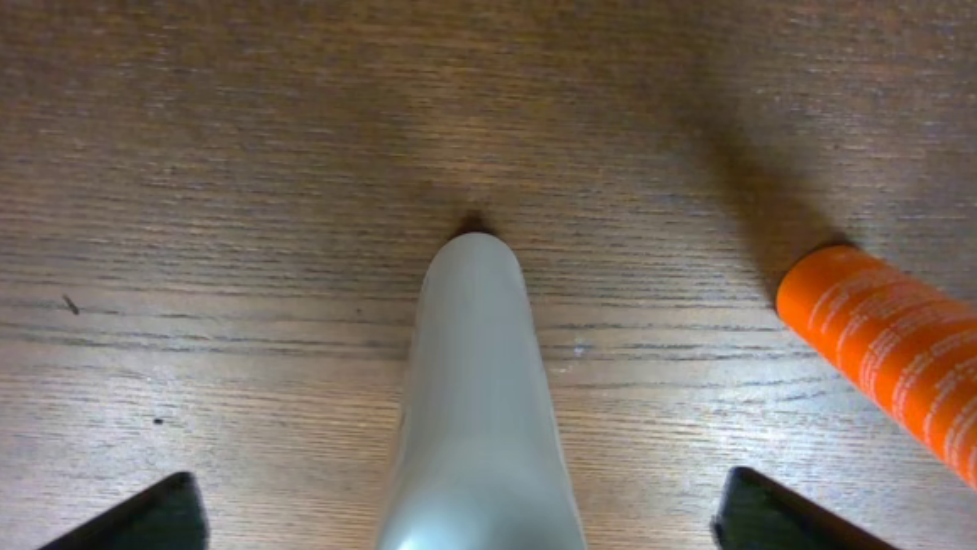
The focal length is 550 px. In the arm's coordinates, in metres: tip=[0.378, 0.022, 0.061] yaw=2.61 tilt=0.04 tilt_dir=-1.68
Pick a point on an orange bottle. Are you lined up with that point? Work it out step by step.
Orange bottle: pixel (918, 349)
Going straight down, the gripper lands at: (469, 320)
Error right in the picture: about 0.092 m
Error up in the picture: about 0.018 m, ignoring height (the point only appears below the landing spot because of the viewpoint)
Picture right, in the arm's axes = (cos(yaw), sin(yaw)) = (cos(2.61), sin(2.61)) = (-0.862, 0.507)
Picture up, in the arm's axes = (-sin(yaw), cos(yaw)) = (-0.507, -0.862)
Move = error right * picture right + error up * picture up = 0.092 * (-0.862, 0.507) + 0.018 * (-0.507, -0.862) = (-0.088, 0.031) m
Goal = tip + move = (0.378, 0.022) + (-0.088, 0.031) = (0.290, 0.053) m
Length of the move = sqrt((-0.088)^2 + 0.031^2) = 0.093 m
Lined up (within 0.02 m)? 0.093 >= 0.02, so no
